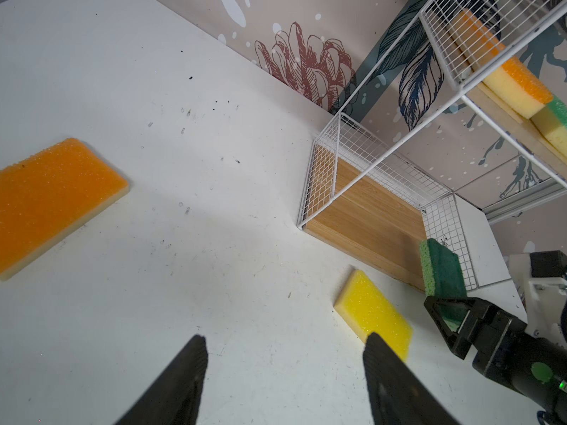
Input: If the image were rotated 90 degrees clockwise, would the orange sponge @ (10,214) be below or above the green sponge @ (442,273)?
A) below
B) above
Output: B) above
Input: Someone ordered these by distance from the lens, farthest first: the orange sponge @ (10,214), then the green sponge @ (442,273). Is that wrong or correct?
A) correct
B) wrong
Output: B) wrong
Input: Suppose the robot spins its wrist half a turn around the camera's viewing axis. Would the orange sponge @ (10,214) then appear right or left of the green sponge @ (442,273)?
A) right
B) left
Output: A) right
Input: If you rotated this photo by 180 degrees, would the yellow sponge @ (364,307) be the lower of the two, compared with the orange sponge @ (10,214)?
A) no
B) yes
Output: A) no
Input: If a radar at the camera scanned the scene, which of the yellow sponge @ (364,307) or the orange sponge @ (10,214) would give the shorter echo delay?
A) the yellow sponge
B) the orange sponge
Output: B) the orange sponge
